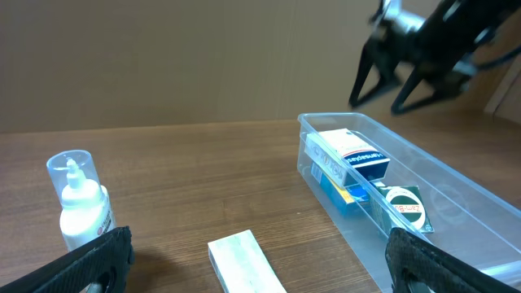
Question: Would the white bottle located at (87,220) get closer to the centre if the camera's view shifted left? Return JSON.
Answer: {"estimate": "yes"}

Question: If x were measured rightward from the left edge, which of the container located at (475,220) and the image centre would have the higher x, the object or the centre? Return JSON.
Answer: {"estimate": "the object"}

